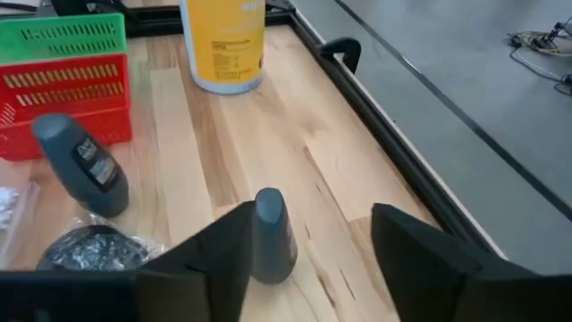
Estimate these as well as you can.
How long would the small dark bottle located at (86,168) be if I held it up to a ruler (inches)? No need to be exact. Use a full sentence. The physical length of the small dark bottle located at (86,168) comes to roughly 4 in.
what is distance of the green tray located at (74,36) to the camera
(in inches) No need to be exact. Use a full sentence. In this image, the depth of the green tray located at (74,36) is roughly 17 in.
